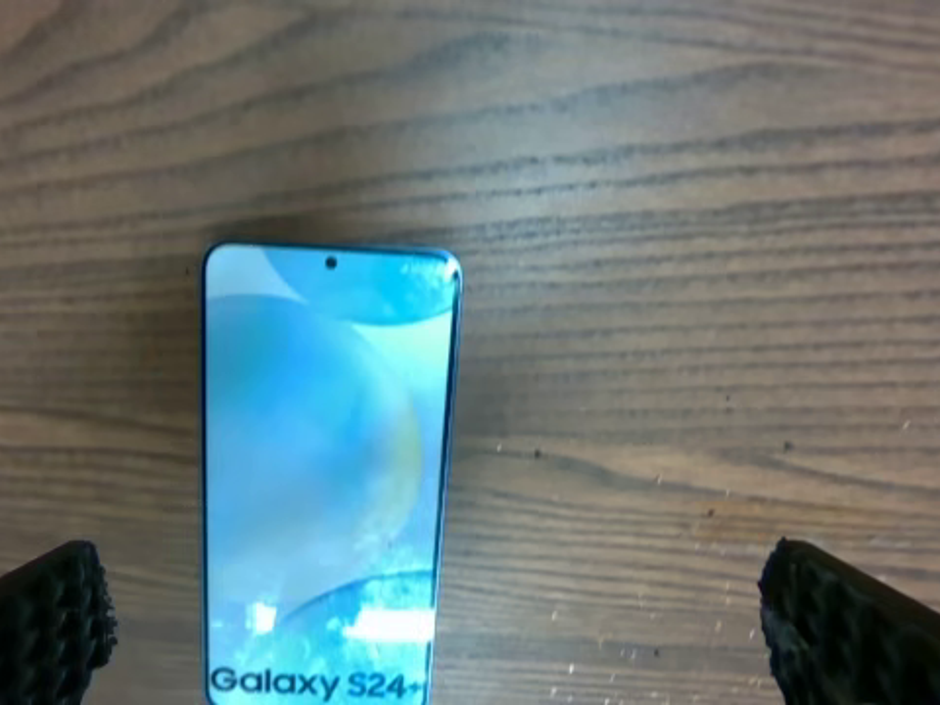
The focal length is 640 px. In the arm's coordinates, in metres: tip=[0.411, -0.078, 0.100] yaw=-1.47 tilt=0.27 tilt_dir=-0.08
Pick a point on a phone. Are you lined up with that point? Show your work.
Phone: pixel (329, 470)
Spot straight below the gripper: (395, 404)
Offset right in the picture ≈ -0.020 m
Offset up in the picture ≈ -0.021 m
Picture right, in the arm's axes = (cos(yaw), sin(yaw)) = (cos(-1.47), sin(-1.47)) = (0.101, -0.995)
Picture up, in the arm's axes = (-sin(yaw), cos(yaw)) = (0.995, 0.101)
Move = offset right × picture right + offset up × picture up = -0.020 × (0.101, -0.995) + (-0.021) × (0.995, 0.101) = (-0.023, 0.018) m
New position = tip + move = (0.411, -0.078) + (-0.023, 0.018) = (0.388, -0.060) m
Distance to move = √((-0.023)² + 0.018²) = 0.029 m
Lined up (within 0.02 m)? 0.029 ≥ 0.02, so no
